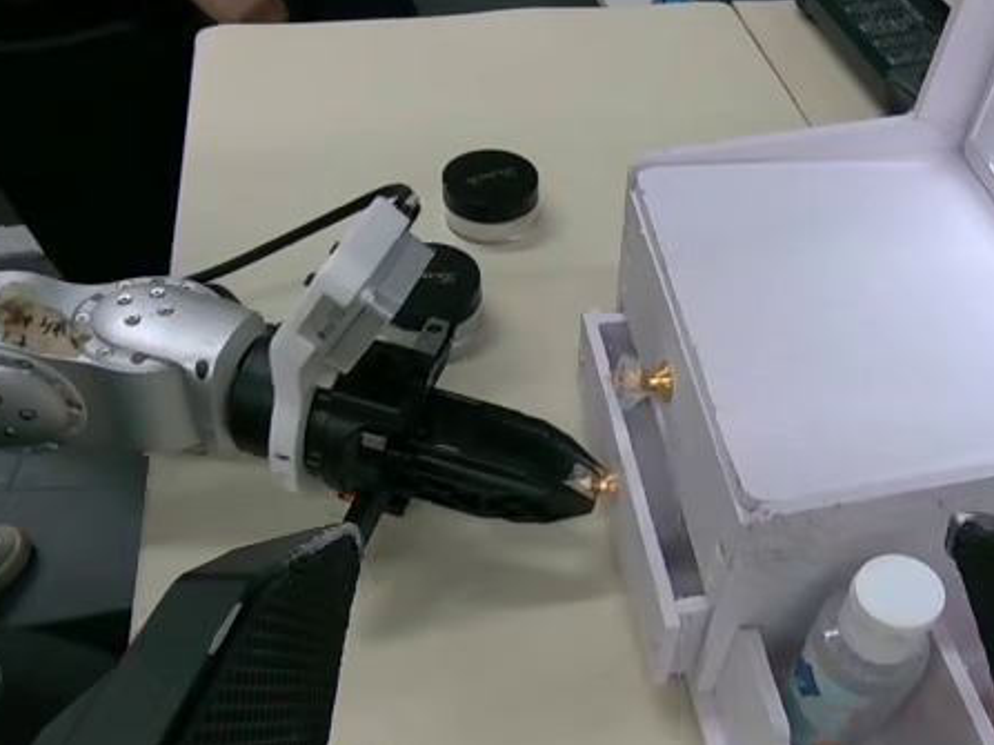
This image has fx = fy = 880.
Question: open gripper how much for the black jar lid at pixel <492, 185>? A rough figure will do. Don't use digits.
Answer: five centimetres

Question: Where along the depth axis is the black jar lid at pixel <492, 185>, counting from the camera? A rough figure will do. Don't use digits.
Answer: forty-six centimetres

